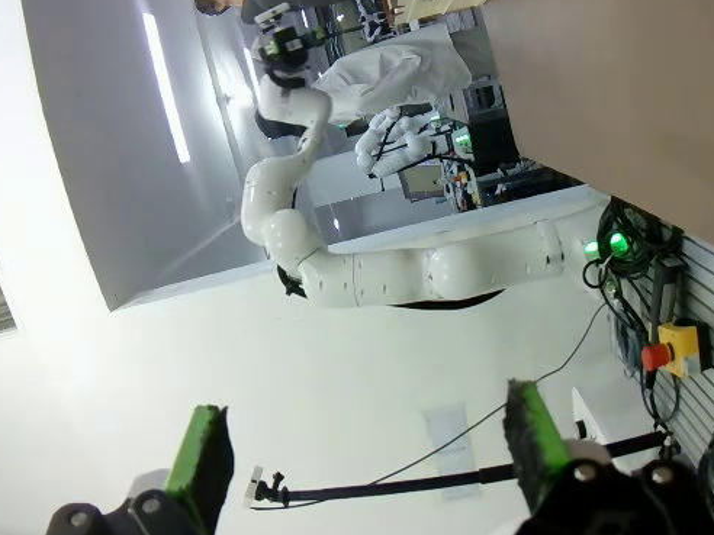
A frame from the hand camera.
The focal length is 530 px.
Find the distance between the point at (129,268) and the camera.
Answer: It's roughly 2.27 m from the lens.
quick q: the point at (560,389) farther from cam than the point at (55,495)?
Answer: No
Relative to the camera, is the point at (55,7) nearer than the point at (39,396)?
Answer: Yes
Say the depth of the point at (386,409).
Answer: Around 2.10 m.
Tell me the distance from the viewpoint to the point at (346,513).
Answer: The depth is 2.20 m.
How far apart are the point at (386,409) and the point at (55,495) in real space, point to point?
Answer: approx 2.03 m
